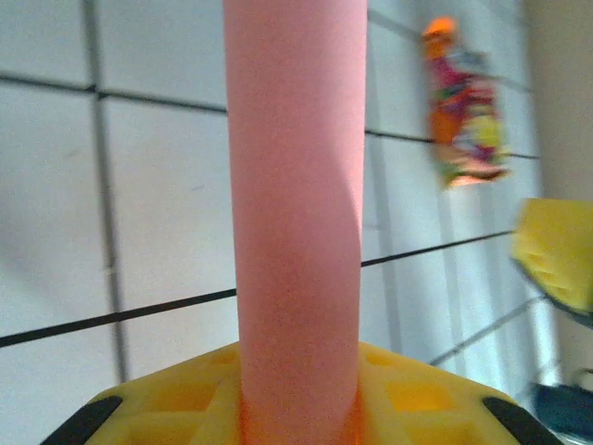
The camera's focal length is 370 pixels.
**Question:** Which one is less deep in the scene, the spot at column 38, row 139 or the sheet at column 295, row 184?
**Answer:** The sheet at column 295, row 184.

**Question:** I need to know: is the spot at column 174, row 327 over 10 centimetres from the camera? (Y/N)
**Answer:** Y.

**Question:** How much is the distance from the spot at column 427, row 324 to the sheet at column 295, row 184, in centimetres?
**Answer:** 31.1 centimetres.

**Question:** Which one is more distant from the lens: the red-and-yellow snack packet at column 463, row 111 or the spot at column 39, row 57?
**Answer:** The red-and-yellow snack packet at column 463, row 111.

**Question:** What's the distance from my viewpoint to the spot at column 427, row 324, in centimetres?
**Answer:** 32.2 centimetres.

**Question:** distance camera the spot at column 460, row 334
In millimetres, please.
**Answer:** 360 millimetres.

